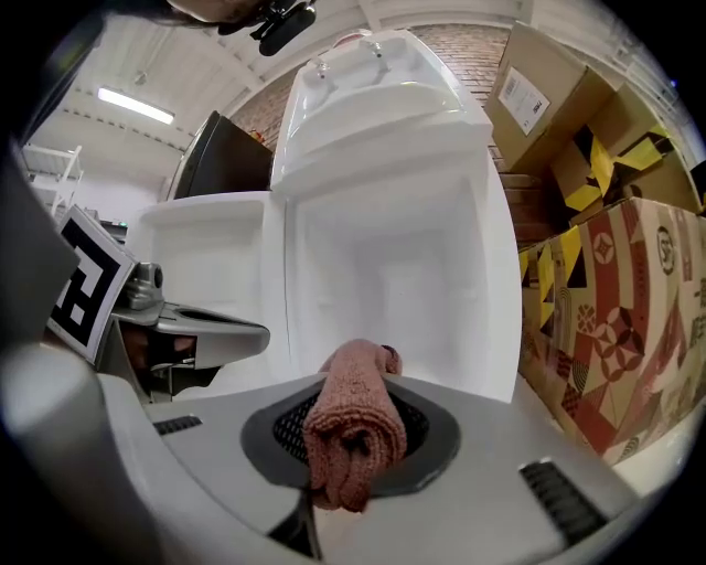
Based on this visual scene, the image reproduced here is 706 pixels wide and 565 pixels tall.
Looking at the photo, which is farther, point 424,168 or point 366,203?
point 366,203

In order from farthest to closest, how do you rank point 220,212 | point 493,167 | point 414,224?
point 414,224
point 220,212
point 493,167

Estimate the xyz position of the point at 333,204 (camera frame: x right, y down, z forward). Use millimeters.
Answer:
(-31, -116, 235)

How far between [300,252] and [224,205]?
5.53 inches

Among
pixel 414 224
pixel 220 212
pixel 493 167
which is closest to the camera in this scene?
pixel 493 167

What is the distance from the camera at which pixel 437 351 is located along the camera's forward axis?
0.31 meters

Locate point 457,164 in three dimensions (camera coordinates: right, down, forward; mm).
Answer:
(123, -140, 155)

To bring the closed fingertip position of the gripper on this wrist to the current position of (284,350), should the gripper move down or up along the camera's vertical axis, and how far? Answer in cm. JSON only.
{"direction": "down", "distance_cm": 4.1}

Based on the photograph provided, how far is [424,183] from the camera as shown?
0.623 ft

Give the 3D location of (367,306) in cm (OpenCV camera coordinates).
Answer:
(3.1, 5.3, 36.5)

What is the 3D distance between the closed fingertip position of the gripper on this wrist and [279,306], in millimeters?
145

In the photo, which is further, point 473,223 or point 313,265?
point 313,265

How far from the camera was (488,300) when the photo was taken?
0.15m

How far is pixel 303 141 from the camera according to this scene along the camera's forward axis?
175 mm

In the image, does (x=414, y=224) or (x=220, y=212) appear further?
(x=414, y=224)

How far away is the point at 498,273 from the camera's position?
0.14 m

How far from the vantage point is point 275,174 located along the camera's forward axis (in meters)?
0.21

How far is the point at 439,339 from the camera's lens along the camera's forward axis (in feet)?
1.01

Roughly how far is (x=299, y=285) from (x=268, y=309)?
54 mm

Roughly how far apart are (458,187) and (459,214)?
4.3 centimetres

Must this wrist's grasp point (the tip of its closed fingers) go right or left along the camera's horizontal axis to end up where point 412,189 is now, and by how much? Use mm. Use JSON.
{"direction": "right", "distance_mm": 86}

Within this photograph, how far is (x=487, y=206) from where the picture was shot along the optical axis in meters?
0.14

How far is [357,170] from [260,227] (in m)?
0.17

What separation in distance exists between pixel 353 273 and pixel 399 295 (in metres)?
0.11

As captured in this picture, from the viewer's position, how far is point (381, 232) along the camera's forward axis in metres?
0.35

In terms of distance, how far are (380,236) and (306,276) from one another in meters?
0.20

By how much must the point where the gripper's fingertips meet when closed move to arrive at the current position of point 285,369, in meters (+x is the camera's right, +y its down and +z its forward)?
(-0.090, 0.069, 0.103)
